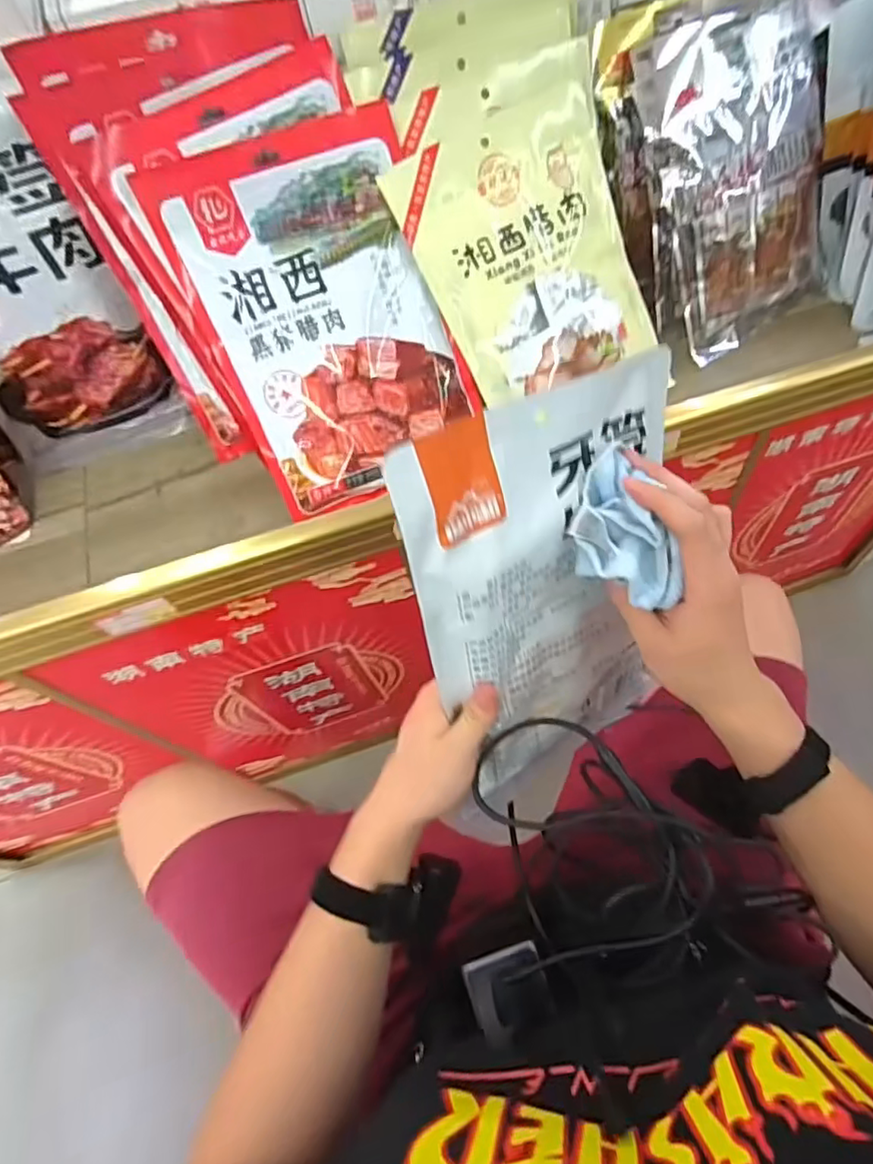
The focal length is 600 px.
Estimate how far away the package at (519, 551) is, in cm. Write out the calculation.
Edges: (665, 349), (488, 796)
Physical size ≈ 33.5 cm
Apparent size = sqrt((665 - 488)^2 + (796 - 349)^2) = 481 px
Depth = focal length * physical size / apparent size = 600 * 33.5 / 481 = 41.8 cm
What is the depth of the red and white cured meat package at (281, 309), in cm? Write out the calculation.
Edges: (254, 137), (363, 495)
Physical size ≈ 34.5 cm
Apparent size = sqrt((363 - 254)^2 + (495 - 137)^2) = 374 px
Depth = focal length * physical size / apparent size = 600 * 34.5 / 374 = 55.3 cm
